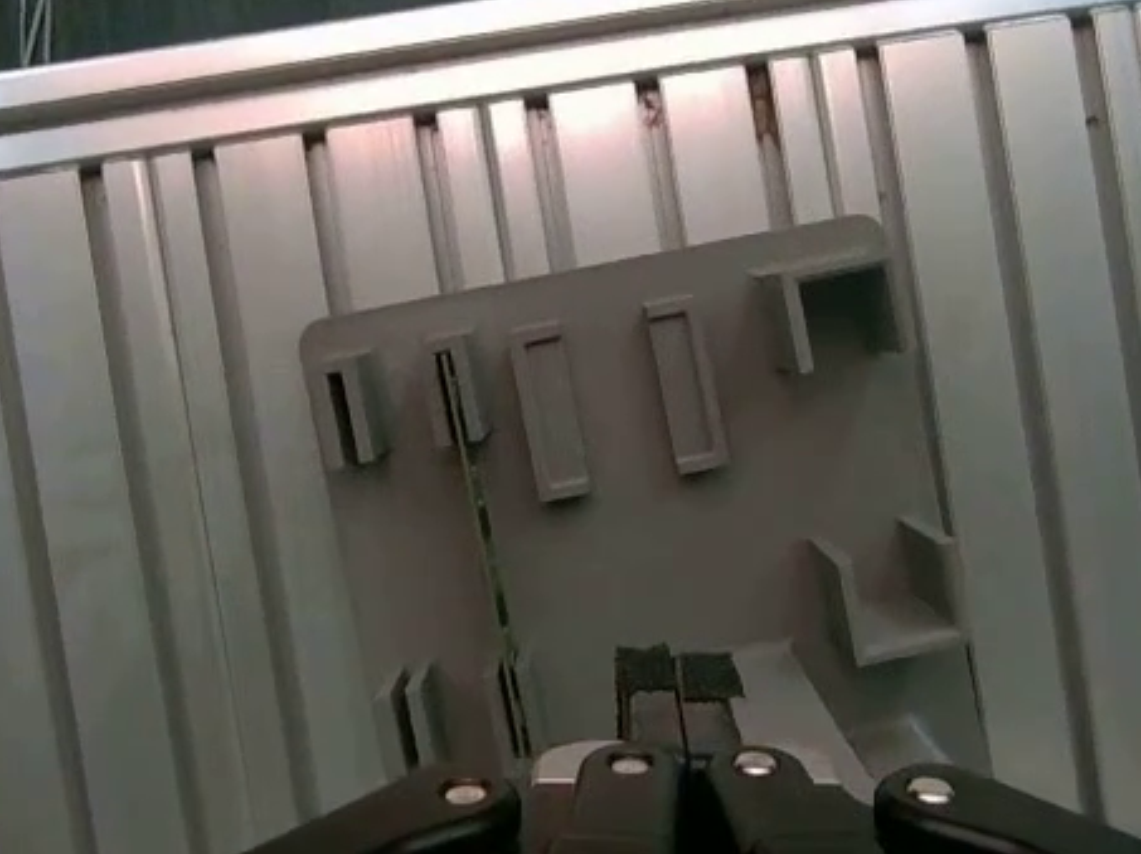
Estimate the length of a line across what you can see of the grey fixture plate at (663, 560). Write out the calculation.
True size ~ 20.4 cm
Opposite edges: (356, 599), (932, 486)
Size in pixels = sqrt((932 - 356)**2 + (599 - 486)**2) = 587 px
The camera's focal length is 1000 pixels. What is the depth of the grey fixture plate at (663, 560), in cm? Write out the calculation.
Depth = focal length * true size / size in pixels = 1000 * 20.4 / 587 = 34.8 cm
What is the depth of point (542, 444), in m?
0.336
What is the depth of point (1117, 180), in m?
0.360
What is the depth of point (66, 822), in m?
0.349
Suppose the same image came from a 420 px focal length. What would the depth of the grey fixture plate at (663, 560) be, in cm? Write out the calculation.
Depth = focal length * true size / size in pixels = 420 * 20.4 / 587 = 14.6 cm
